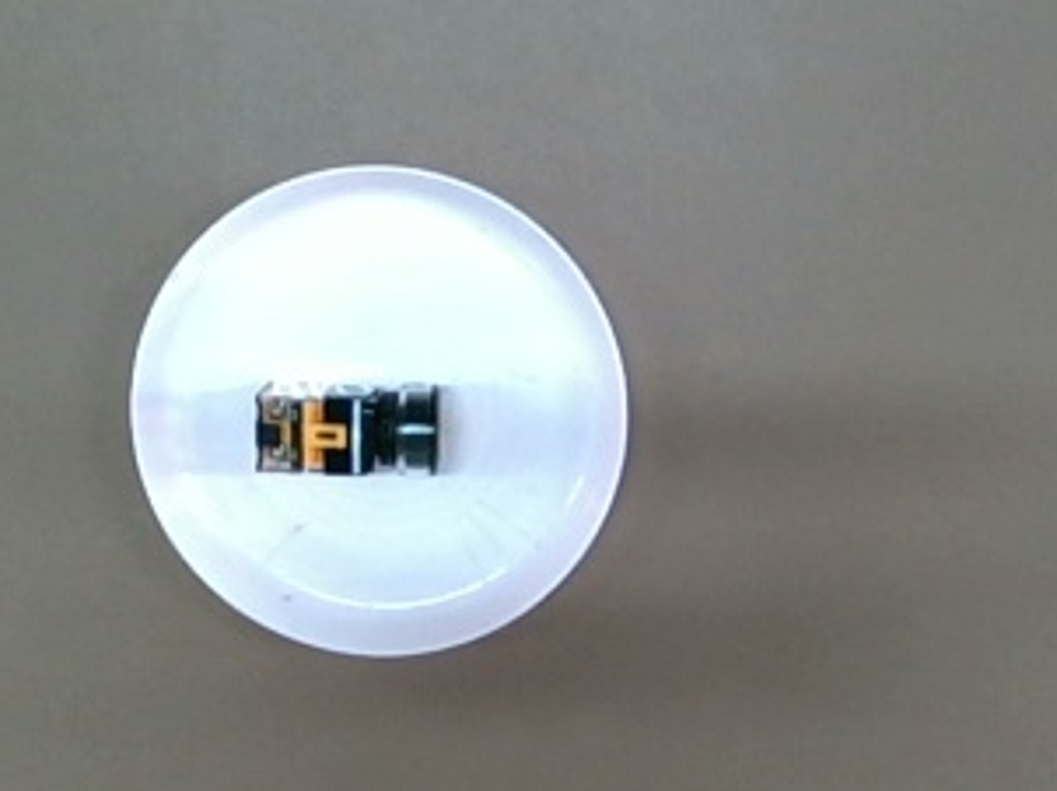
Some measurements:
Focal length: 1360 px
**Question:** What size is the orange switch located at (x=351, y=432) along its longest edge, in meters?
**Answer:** 0.067 meters.

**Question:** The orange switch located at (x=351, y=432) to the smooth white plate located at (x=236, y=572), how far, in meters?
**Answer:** 0.083 meters.

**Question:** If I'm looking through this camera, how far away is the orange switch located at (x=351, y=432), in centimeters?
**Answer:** 48.8 centimeters.

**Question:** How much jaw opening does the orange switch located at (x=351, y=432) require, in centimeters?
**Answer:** 3.3 centimeters.

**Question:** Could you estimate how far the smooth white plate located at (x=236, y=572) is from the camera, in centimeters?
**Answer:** 52.8 centimeters.

